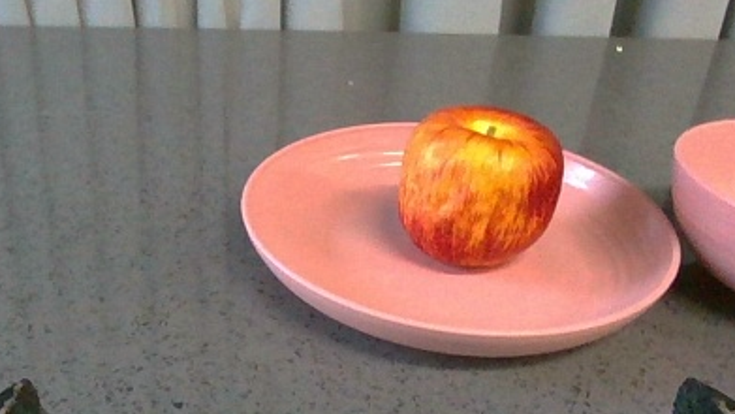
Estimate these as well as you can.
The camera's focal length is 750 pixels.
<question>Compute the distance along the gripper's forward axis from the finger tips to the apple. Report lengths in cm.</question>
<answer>19.3 cm</answer>
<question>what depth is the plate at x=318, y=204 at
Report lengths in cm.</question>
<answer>38.1 cm</answer>
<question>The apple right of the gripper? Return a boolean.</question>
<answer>true</answer>
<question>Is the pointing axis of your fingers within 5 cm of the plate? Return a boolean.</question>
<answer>false</answer>
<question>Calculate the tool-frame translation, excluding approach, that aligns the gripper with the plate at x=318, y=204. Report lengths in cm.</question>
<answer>1.2 cm right, 10.9 cm down</answer>
